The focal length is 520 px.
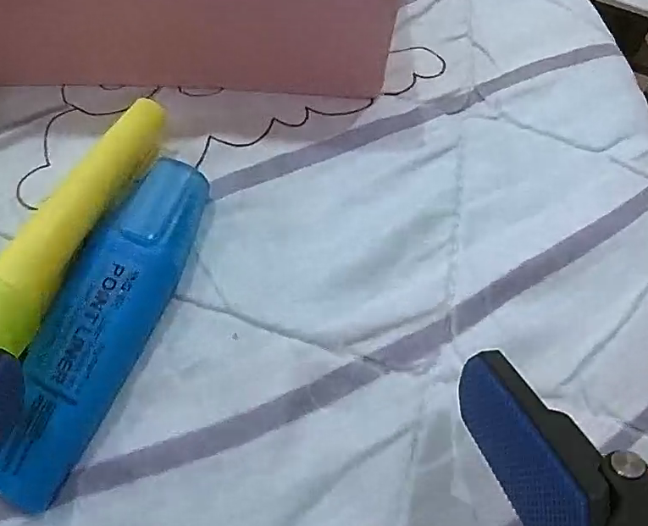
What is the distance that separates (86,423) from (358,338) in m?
0.072

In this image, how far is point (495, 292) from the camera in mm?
145

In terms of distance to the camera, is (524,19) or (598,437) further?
(524,19)

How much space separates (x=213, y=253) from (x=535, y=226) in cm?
10.0

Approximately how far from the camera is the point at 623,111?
0.621 feet

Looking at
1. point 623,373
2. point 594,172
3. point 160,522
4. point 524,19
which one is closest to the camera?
point 160,522

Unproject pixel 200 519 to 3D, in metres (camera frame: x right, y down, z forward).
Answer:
(-0.027, 0.061, 0.111)

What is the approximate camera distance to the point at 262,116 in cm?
16.7

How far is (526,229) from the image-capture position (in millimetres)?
156

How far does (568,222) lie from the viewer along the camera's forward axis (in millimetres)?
159

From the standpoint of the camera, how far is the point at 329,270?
14.4 cm

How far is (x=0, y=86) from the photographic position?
0.547 ft

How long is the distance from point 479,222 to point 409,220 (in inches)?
0.88

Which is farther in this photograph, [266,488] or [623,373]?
[623,373]

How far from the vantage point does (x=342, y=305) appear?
140 mm

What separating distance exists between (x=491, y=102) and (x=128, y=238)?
0.443 ft

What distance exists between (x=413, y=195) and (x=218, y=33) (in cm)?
7.9

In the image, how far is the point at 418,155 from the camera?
0.165 metres

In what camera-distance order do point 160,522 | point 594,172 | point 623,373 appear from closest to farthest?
point 160,522, point 623,373, point 594,172

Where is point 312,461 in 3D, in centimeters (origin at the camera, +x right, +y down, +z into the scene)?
(-0.1, 4.8, 12.1)

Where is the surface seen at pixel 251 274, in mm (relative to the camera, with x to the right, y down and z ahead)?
(-20, 3, 141)

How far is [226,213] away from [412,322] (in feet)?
0.202

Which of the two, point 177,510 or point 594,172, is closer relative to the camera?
point 177,510
